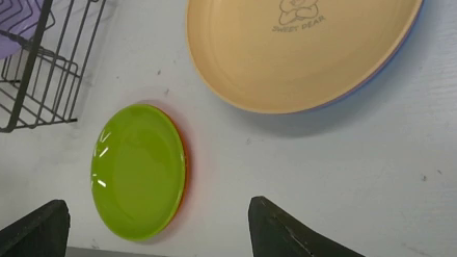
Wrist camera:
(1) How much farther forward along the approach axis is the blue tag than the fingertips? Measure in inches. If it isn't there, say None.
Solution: None
(2) How far left/right must the TCP travel to sit in line with the tan plate at (305, 5)? Measure in inches. If it isn't there, say None.
Solution: 4.6 in right
(3) Give a pixel on a lime green plate, and its distance along the optical axis in inches. If it isn't there, say None.
Solution: (139, 171), 18.5 in
